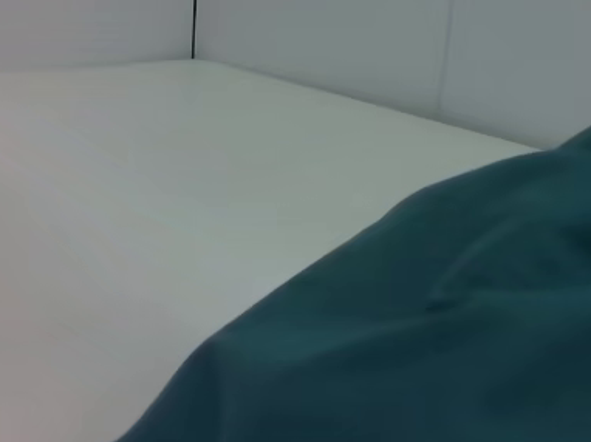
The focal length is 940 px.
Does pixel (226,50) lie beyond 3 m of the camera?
Nope
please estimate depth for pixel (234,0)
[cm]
About 120.9 cm
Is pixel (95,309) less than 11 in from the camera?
Nope
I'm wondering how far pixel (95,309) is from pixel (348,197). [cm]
About 28.3 cm
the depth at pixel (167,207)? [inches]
About 26.2 in
